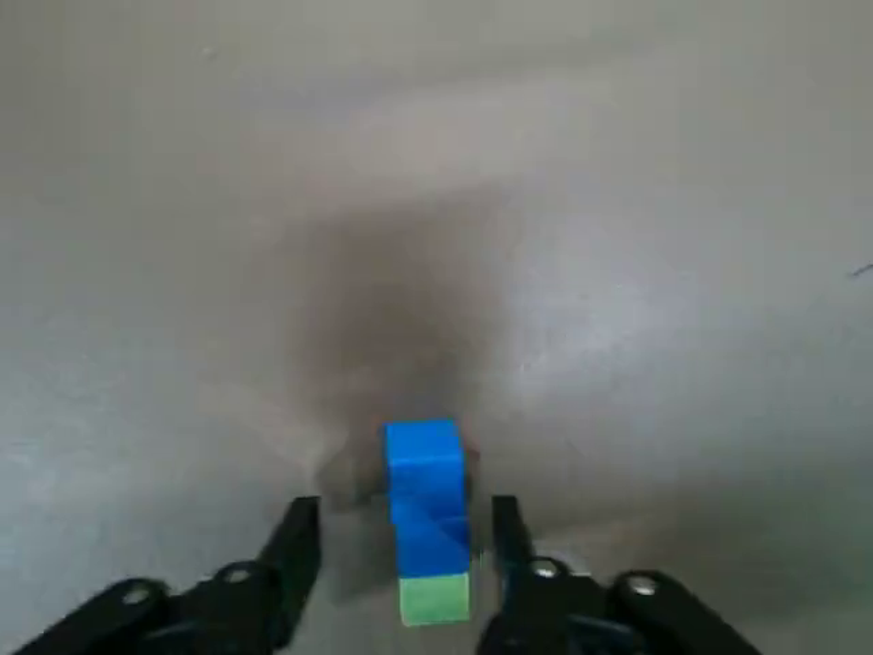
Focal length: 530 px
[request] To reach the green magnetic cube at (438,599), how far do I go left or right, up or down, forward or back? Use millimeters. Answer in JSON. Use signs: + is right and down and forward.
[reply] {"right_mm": 9, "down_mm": 16, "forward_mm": -16}
